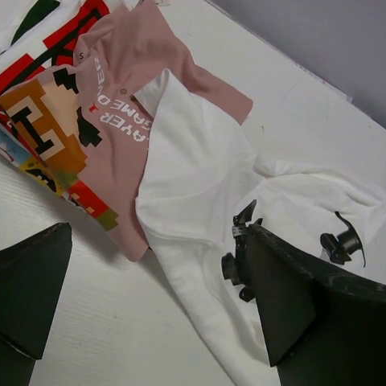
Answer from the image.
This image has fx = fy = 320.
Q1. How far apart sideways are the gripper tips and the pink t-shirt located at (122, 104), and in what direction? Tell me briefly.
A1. Probably 0.046m to the left.

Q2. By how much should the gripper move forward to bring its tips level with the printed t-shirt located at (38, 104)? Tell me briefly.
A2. 0.159m along the approach axis.

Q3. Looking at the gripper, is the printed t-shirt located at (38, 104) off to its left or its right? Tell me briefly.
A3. Left, that's it.

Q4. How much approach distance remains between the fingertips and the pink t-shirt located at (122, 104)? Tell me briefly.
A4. Looks like 0.213m.

